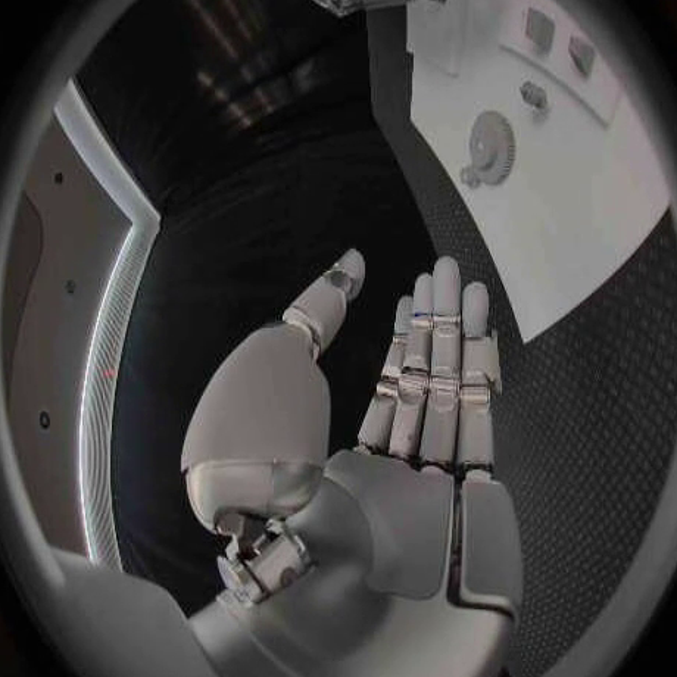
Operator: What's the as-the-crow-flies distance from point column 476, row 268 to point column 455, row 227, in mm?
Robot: Estimated: 64 millimetres.
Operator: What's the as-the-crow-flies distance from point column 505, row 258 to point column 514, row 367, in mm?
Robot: Estimated: 92 millimetres.
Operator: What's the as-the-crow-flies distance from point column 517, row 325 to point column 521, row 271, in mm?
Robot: Estimated: 46 millimetres.
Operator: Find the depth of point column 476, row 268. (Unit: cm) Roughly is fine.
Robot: Close to 21 centimetres.
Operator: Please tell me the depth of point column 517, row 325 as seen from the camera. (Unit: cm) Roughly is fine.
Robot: 15 centimetres.
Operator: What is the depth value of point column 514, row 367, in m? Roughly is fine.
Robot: About 0.16 metres.
